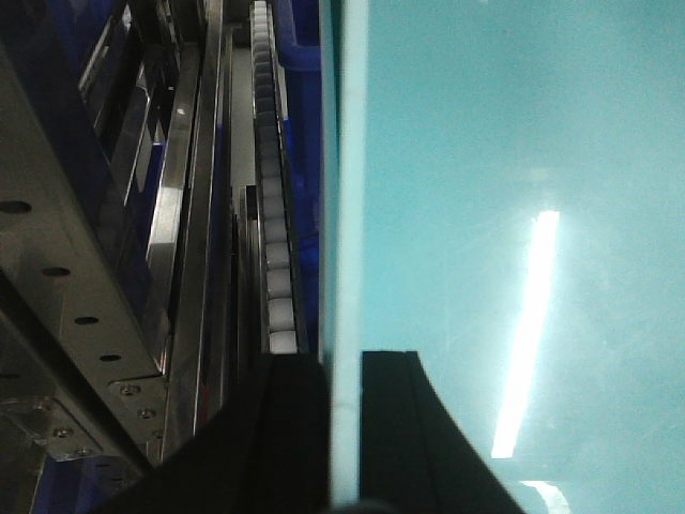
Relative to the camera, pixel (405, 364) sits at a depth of 9.6 centimeters.
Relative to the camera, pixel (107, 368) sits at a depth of 35.4 centimeters.
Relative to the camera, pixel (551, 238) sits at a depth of 19.4 centimeters.
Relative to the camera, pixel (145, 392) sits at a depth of 39.0 centimeters.
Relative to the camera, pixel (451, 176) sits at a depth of 19.7 centimeters.
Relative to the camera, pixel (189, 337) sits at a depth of 41.1 centimeters.
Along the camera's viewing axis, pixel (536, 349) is 19.2 centimeters out.
